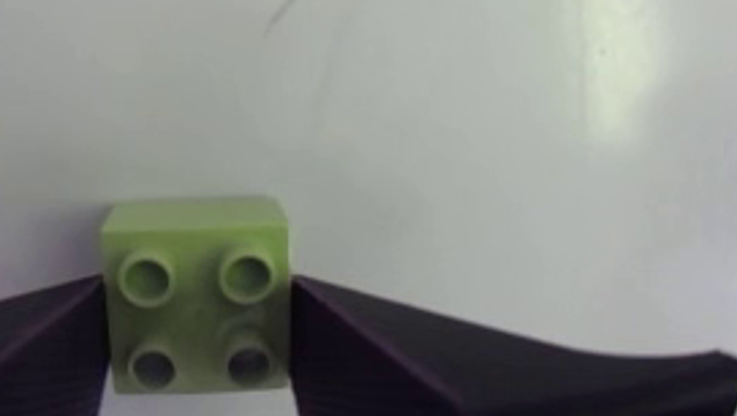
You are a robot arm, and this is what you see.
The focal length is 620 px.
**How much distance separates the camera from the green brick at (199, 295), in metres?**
0.099 m from the camera.

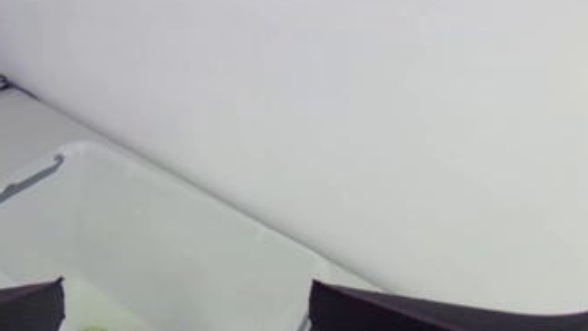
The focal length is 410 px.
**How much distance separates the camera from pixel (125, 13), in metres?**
0.620 m from the camera.

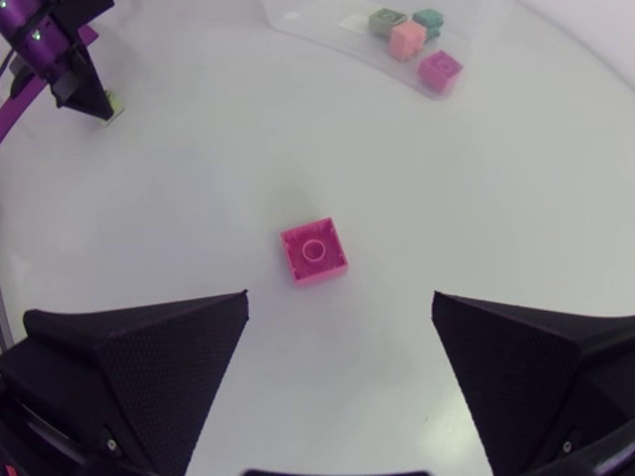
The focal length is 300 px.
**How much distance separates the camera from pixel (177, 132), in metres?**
0.241 m from the camera.

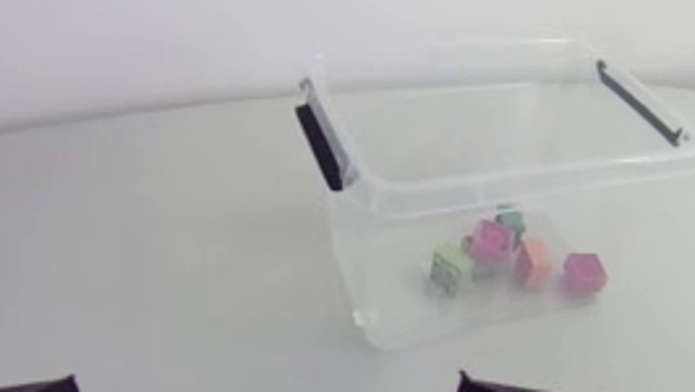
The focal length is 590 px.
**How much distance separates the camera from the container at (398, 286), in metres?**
0.411 m from the camera.

